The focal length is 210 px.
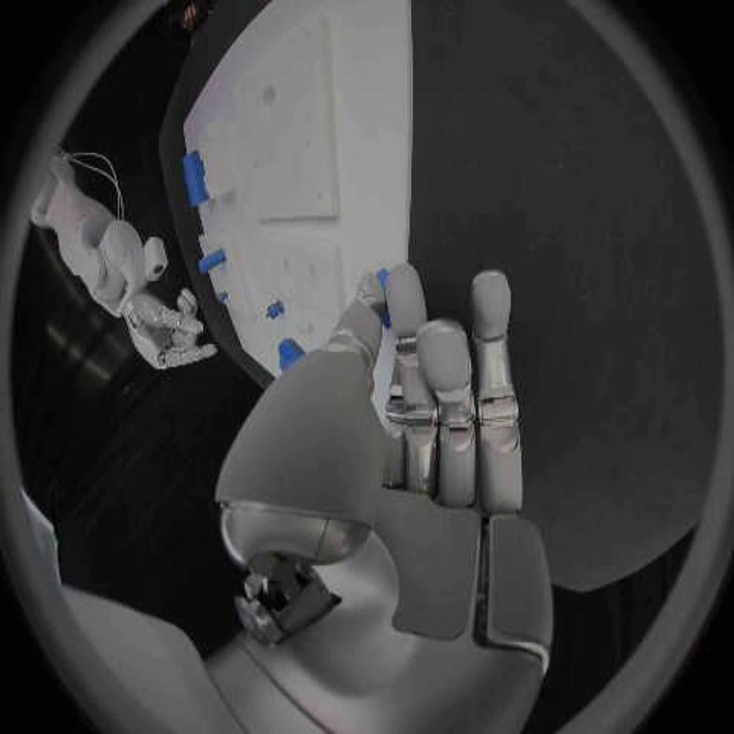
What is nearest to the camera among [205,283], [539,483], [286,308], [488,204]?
[488,204]

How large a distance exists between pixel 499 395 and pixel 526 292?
5.2cm

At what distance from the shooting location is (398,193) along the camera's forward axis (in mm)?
98

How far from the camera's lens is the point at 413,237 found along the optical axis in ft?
0.358

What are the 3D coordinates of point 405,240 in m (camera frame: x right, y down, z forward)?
(0.020, -0.060, 0.112)

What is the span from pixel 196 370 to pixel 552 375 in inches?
45.32

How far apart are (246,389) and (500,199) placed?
35.49 inches

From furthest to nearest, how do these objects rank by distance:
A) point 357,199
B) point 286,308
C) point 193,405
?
point 193,405, point 286,308, point 357,199

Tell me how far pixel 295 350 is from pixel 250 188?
0.486 ft

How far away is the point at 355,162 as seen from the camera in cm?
9.8

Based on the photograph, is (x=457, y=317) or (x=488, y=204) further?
(x=457, y=317)

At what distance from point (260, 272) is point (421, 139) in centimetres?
19.8

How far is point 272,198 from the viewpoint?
135mm

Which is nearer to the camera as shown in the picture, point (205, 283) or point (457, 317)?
point (457, 317)

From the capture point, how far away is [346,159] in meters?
0.100

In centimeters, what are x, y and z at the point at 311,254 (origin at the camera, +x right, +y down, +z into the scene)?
(-4.6, -7.0, 14.6)

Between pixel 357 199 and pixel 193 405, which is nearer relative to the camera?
pixel 357 199

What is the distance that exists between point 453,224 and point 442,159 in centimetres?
2.8

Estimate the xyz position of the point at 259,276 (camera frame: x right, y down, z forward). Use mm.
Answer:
(-131, -87, 212)

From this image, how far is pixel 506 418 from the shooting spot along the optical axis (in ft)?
0.249

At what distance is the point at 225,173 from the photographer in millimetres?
145

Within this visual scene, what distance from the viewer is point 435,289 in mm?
120

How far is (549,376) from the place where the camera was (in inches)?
4.06
